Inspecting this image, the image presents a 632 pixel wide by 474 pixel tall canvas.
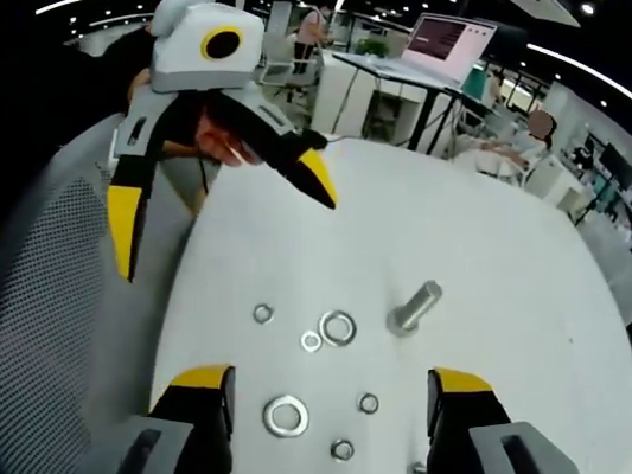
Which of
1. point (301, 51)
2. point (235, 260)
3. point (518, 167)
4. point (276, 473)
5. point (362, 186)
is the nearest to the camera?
point (276, 473)

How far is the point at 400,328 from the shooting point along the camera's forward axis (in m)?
0.216

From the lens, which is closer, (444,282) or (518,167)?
(444,282)

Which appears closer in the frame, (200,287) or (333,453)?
(333,453)

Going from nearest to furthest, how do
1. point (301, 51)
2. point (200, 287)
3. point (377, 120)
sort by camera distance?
point (200, 287) < point (377, 120) < point (301, 51)

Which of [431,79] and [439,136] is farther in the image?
[439,136]

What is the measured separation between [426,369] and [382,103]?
231.3 cm

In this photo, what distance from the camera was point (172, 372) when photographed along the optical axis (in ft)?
0.535

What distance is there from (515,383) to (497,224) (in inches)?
12.51

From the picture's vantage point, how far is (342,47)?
2.880 meters

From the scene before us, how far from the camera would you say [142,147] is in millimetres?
117

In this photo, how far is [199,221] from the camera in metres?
0.285

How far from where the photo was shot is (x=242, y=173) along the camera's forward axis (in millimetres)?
364

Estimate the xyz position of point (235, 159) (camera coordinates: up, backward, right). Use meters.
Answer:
(0.075, -0.225, -0.077)

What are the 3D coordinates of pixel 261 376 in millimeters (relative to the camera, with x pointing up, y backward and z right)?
(-112, -178, -45)

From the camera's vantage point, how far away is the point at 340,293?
0.246 meters

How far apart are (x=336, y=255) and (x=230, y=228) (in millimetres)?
126

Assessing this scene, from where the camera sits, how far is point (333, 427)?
155mm

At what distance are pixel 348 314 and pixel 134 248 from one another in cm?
18.9

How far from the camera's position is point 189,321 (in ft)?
0.651

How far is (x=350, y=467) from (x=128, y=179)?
248mm

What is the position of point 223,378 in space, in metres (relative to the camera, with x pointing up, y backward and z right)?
(-0.057, -0.086, -0.038)

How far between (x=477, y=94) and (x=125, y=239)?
1.834m
